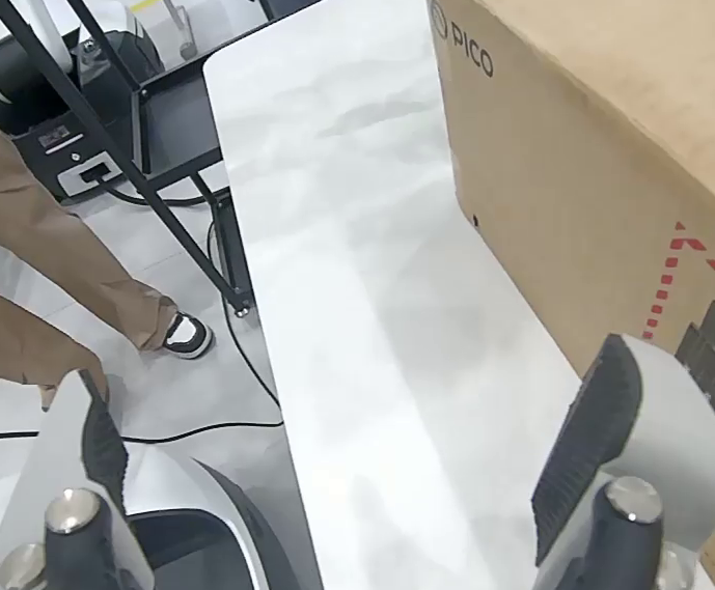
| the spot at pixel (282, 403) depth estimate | 31 cm |
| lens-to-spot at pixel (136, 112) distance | 93 cm |
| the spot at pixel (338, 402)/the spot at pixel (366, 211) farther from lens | the spot at pixel (366, 211) |
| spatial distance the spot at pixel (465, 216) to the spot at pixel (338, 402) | 16 cm |
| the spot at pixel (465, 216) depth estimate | 35 cm |
